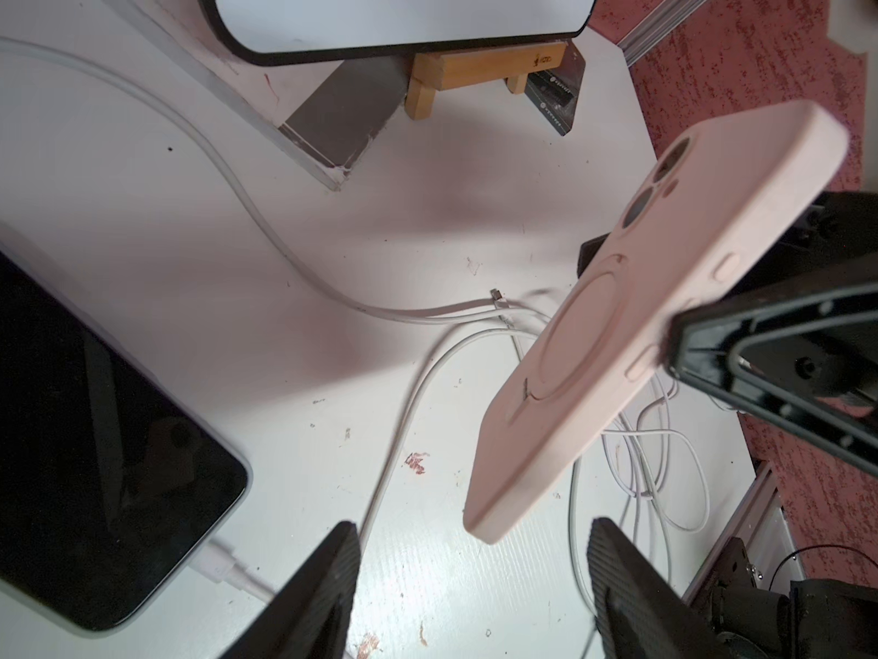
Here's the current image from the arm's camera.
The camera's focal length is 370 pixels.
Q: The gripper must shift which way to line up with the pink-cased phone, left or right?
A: right
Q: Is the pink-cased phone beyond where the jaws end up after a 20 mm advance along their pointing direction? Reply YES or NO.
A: YES
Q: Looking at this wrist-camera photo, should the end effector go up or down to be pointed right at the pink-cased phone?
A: up
